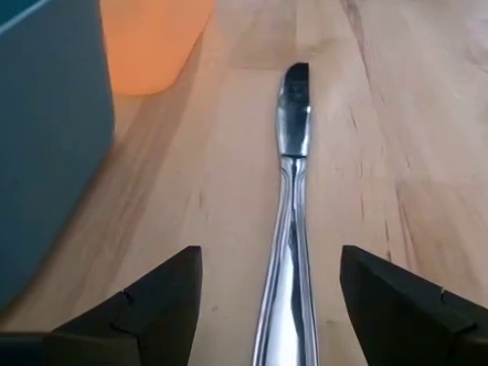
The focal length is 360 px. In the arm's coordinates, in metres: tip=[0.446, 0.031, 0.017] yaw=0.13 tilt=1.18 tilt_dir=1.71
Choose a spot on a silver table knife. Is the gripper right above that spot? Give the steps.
Silver table knife: pixel (290, 210)
Spot straight below the gripper: (270, 299)
Offset right in the picture ≈ 0.010 m
Offset up in the picture ≈ 0.041 m
Picture right, in the arm's axes = (cos(yaw), sin(yaw)) = (cos(0.13), sin(0.13)) = (0.992, 0.130)
Picture up, in the arm's axes = (-sin(yaw), cos(yaw)) = (-0.130, 0.992)
Move = offset right × picture right + offset up × picture up = 0.010 × (0.992, 0.130) + 0.041 × (-0.130, 0.992) = (0.005, 0.042) m
Target = tip + move = (0.446, 0.031) + (0.005, 0.042) = (0.451, 0.073) m
Length of the move = √(0.005² + 0.042²) = 0.042 m
Lined up (within 0.02 m)? 0.042 ≥ 0.02, so no
